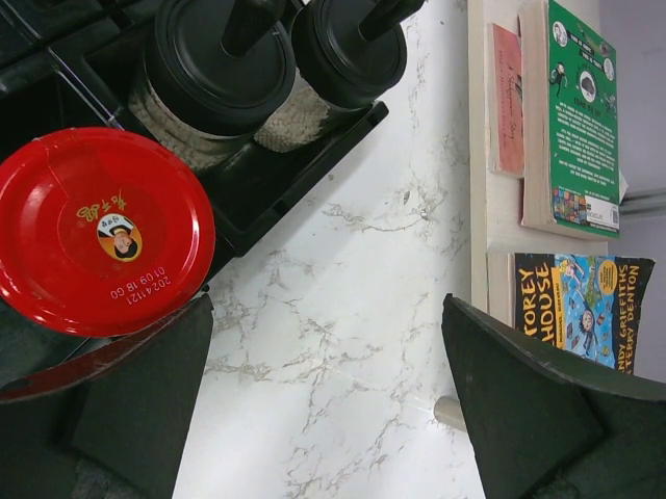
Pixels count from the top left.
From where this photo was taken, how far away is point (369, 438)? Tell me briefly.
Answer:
The camera sees point (369, 438) at a depth of 0.337 m.
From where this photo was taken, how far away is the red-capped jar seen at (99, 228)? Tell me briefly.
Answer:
The camera sees the red-capped jar seen at (99, 228) at a depth of 0.124 m.
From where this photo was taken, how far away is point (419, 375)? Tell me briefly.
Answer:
The camera sees point (419, 375) at a depth of 0.368 m.
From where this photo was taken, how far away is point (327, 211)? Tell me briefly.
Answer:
The camera sees point (327, 211) at a depth of 0.327 m.
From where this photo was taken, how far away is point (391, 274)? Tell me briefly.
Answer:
The camera sees point (391, 274) at a depth of 0.358 m.
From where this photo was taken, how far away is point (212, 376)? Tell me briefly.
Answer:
The camera sees point (212, 376) at a depth of 0.274 m.
